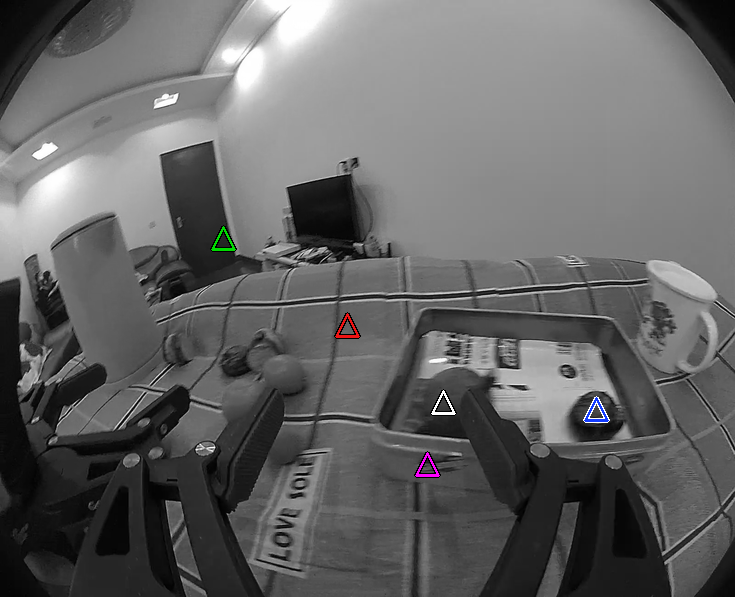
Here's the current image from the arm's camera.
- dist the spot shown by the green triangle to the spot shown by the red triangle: 177.1 inches
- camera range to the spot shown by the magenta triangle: 5.7 inches
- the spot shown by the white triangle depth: 6.5 inches
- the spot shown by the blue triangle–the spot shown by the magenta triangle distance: 4.9 inches
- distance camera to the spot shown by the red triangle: 12.4 inches
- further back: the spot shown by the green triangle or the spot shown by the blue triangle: the spot shown by the green triangle
